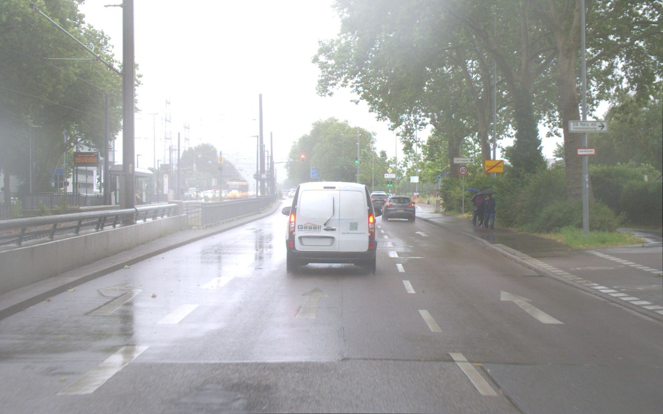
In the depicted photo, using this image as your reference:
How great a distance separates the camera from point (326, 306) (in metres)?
21.8

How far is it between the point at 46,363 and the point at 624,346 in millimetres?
5848

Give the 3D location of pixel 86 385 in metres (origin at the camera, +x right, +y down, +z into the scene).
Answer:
(-1.86, 1.40, 9.08)

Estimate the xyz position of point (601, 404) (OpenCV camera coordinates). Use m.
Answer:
(2.00, 1.47, 8.68)

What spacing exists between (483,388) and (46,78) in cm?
6684

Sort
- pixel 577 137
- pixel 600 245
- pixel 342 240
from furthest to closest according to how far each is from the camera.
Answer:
pixel 577 137, pixel 600 245, pixel 342 240

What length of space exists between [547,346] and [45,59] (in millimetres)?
65152

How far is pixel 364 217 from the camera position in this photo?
21857 mm

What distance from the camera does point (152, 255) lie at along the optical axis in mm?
26200

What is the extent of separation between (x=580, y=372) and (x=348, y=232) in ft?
38.3

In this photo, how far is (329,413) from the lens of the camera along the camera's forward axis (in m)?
8.13

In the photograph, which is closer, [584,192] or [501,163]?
[584,192]

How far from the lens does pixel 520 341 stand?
1238 cm

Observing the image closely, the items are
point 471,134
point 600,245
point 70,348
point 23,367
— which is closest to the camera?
point 23,367

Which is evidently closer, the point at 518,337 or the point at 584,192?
the point at 518,337

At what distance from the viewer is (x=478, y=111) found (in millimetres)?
65843

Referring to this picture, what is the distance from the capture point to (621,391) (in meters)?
9.45

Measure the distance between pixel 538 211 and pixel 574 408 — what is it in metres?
35.5

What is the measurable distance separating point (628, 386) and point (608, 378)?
17.3 inches

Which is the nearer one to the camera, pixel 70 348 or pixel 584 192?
pixel 70 348

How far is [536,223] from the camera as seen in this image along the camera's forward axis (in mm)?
43675

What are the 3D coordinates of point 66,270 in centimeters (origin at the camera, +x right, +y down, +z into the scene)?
(-431, 111, 1946)

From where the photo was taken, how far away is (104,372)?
32.5 ft
